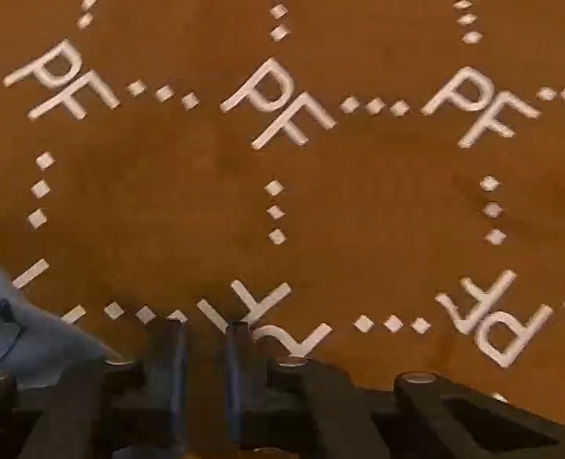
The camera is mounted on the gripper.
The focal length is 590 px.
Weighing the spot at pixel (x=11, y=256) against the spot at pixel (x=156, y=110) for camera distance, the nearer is the spot at pixel (x=11, y=256).
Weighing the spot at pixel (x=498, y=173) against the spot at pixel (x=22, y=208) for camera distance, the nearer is the spot at pixel (x=22, y=208).
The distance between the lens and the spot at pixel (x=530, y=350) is 17.1 cm.
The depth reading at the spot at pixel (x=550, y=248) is 18.0 cm.
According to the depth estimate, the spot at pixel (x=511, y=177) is 18.9 cm from the camera.
